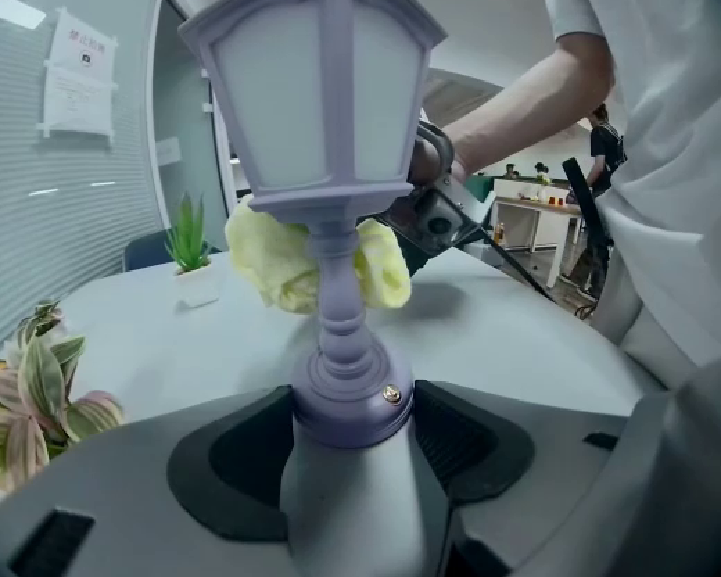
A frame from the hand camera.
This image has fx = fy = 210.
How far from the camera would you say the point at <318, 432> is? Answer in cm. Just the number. 9.0
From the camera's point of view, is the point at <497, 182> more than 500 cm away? No
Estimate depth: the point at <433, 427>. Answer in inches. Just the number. 3.0
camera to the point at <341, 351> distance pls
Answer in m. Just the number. 0.085
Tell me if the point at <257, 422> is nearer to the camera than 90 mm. Yes
